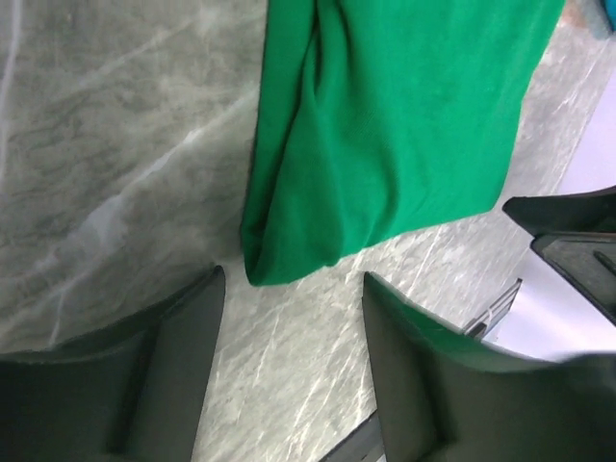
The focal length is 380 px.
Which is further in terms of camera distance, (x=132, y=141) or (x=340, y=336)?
(x=340, y=336)

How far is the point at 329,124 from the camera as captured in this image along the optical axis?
13.0cm

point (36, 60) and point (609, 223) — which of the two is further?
point (609, 223)

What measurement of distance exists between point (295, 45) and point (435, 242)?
0.227m

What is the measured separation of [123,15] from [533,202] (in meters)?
0.316

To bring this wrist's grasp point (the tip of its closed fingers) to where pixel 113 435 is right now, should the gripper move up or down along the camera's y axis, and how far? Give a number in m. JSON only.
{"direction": "down", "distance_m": 0.019}

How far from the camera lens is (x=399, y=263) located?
0.276m

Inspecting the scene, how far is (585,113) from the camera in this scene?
1.738 feet

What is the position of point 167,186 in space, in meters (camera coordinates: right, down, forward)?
(-0.044, -0.015, 0.120)

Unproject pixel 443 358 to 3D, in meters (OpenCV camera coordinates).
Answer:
(0.024, 0.022, 0.067)

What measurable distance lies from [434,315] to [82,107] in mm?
378

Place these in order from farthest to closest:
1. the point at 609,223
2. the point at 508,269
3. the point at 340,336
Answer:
the point at 508,269 → the point at 609,223 → the point at 340,336

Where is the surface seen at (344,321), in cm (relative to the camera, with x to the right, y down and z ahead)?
(2.5, 5.9, 25.1)

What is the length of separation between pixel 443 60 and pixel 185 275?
0.137m

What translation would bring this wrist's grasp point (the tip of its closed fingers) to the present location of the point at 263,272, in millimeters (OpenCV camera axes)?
(-11, -3, -6)

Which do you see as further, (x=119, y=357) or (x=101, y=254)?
(x=101, y=254)

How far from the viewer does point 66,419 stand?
5.6 centimetres

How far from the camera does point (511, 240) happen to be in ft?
1.712

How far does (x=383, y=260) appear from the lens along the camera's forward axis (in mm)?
255

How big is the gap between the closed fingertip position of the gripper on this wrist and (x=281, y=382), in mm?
104

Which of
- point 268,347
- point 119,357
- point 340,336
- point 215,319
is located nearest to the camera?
point 119,357

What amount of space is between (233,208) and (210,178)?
17 millimetres

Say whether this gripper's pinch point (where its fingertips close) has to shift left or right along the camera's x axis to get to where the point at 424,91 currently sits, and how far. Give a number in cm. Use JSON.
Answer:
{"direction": "right", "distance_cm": 5.5}

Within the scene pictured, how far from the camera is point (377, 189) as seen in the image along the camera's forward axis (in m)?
0.150

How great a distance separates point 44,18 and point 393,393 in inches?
4.62

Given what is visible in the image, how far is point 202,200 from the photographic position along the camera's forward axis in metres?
0.132

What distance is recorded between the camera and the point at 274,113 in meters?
0.133
